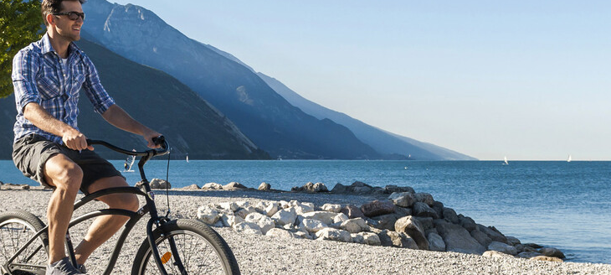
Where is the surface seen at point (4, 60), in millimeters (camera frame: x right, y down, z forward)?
(-8457, -2187, 21468)

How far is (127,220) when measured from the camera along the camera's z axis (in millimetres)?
4760

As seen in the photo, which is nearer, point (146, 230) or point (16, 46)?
point (146, 230)

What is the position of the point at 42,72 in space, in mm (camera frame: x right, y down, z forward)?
(-1630, -409, 4728)

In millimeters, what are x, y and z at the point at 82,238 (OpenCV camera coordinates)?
(-1442, 645, 5024)

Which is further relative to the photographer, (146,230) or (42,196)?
(42,196)

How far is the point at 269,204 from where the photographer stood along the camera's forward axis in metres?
14.7

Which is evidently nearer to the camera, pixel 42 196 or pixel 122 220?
pixel 122 220

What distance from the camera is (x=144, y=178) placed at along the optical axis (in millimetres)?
4575

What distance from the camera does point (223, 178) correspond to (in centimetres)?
8007

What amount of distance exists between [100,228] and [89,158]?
1.51 feet

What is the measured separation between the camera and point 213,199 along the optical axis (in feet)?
62.9

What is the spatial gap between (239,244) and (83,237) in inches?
239

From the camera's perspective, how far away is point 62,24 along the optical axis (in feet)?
15.7

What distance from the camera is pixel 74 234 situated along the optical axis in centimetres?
557

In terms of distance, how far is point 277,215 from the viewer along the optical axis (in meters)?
13.5

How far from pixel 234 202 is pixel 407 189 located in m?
15.8

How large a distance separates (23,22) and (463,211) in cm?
2506

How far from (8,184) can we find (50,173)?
2369 centimetres

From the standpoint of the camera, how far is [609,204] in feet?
158

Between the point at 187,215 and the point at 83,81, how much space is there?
9.09m
